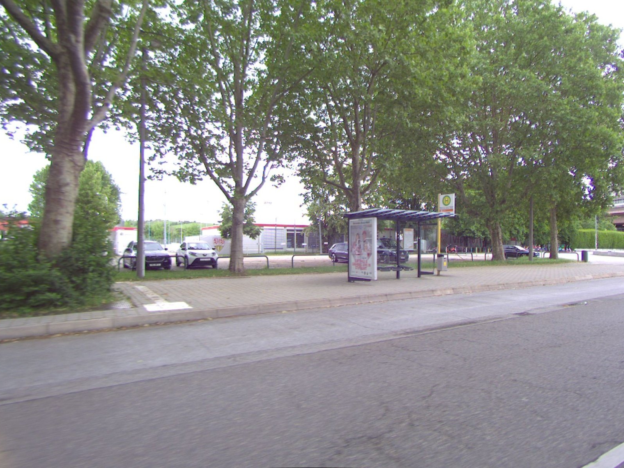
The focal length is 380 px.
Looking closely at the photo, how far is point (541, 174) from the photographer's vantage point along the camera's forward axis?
1159 inches

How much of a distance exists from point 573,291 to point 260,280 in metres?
10.5

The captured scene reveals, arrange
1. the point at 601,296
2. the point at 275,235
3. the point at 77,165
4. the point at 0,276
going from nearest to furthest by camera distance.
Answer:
the point at 0,276 < the point at 77,165 < the point at 601,296 < the point at 275,235

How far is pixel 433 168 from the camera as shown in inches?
1250

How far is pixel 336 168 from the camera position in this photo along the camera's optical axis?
24.6 meters

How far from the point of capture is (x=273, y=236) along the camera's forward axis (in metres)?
46.3

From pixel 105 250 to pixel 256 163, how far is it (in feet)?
31.5

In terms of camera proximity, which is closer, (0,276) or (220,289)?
(0,276)

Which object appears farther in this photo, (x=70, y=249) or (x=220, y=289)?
(x=220, y=289)

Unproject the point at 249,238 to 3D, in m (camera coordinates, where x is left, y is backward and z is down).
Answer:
(7.36, -44.75, 0.52)

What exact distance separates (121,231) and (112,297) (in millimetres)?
34288

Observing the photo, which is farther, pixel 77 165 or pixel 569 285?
pixel 569 285

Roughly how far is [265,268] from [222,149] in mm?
8594

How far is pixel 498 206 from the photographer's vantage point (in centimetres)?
2827

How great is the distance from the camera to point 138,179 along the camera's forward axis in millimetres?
16010

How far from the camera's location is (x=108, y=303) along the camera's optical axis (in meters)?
8.62

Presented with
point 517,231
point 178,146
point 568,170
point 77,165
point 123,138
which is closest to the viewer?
point 77,165

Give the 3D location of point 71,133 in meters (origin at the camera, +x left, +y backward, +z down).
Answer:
(5.35, -8.61, -2.14)

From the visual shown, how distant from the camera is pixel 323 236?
1809 inches

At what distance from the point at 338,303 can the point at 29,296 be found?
22.2 ft

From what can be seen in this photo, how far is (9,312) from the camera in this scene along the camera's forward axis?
745 cm

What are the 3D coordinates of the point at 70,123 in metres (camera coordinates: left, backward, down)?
(5.30, -8.51, -2.34)

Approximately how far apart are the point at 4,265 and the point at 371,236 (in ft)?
31.6
